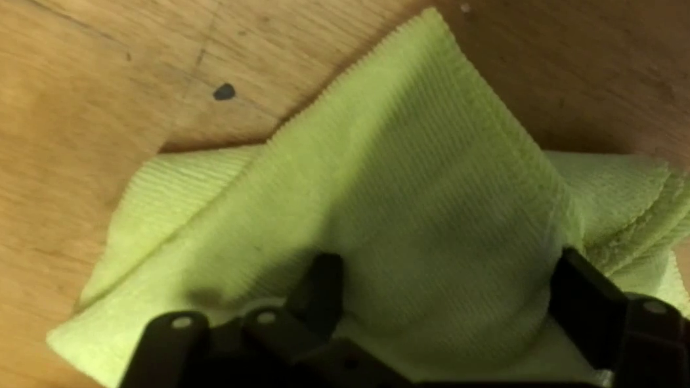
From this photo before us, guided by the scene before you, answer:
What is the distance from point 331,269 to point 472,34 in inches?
3.31

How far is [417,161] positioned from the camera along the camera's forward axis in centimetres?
13.9

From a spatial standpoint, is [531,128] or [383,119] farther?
[531,128]

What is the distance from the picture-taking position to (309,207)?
14.5 cm

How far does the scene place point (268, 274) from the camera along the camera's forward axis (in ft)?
0.487

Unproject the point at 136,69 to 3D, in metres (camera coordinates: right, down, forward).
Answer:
(-0.062, -0.037, 0.144)

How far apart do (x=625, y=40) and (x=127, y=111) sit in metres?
0.157

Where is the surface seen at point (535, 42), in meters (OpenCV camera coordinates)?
(0.060, -0.047, 0.151)

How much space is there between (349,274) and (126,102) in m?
0.086

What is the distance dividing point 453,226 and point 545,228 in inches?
1.05

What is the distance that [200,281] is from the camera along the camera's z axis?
5.77 inches

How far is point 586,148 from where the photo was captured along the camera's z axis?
162mm

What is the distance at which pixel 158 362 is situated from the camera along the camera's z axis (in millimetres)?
98

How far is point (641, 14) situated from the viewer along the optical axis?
0.151 metres

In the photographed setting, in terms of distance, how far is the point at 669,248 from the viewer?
160 mm

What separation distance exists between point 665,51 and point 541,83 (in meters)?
0.041

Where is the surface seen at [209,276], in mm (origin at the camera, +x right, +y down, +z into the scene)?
(-41, 25, 146)

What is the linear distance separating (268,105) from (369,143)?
0.115ft

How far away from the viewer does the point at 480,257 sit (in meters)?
0.144
